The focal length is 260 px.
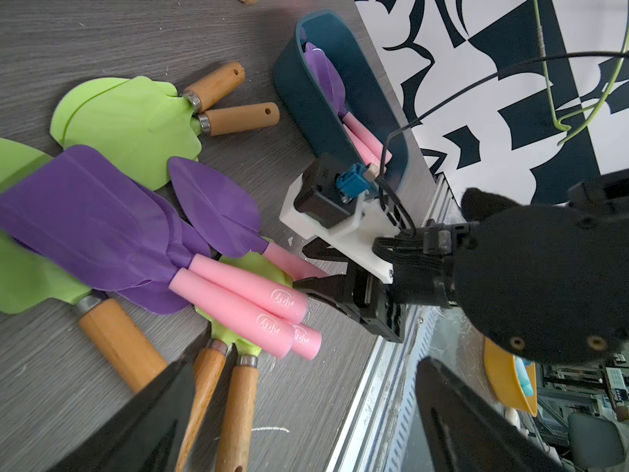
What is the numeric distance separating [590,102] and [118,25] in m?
0.795

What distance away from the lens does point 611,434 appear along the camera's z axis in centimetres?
182.7

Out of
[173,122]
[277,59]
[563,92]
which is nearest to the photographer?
[173,122]

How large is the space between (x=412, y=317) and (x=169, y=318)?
0.396 metres

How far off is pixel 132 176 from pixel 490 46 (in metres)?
0.723

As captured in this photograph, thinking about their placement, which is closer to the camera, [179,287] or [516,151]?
[179,287]

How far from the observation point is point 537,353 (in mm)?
99

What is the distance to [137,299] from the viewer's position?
0.175 metres

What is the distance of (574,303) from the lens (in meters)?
0.092

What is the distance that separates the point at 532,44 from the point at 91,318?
0.802 metres

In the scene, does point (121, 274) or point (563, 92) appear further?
point (563, 92)

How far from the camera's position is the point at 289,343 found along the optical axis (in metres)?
0.203

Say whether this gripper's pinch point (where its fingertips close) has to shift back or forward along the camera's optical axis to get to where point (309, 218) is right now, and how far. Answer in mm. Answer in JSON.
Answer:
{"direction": "forward", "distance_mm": 73}

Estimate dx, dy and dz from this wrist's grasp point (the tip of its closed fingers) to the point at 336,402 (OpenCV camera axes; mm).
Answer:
(30, 132, 214)

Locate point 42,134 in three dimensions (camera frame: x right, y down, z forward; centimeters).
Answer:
(-18.4, -6.4, 16.4)

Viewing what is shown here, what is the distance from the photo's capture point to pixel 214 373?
196 millimetres

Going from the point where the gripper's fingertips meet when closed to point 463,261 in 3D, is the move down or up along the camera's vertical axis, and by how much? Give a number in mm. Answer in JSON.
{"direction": "up", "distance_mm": 37}

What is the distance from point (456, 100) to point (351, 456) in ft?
2.327

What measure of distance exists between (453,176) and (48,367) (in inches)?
32.99

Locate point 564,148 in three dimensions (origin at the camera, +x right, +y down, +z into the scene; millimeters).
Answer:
(545, -182, 604)

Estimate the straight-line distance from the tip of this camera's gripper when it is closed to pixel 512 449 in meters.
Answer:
0.060

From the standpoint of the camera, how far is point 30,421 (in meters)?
0.142

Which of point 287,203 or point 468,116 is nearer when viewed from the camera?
point 287,203

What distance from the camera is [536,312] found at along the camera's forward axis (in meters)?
0.098

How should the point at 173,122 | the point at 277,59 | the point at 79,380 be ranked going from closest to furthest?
the point at 79,380 → the point at 173,122 → the point at 277,59

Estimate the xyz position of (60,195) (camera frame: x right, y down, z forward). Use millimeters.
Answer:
(-152, -23, 148)

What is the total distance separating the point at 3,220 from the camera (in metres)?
0.127
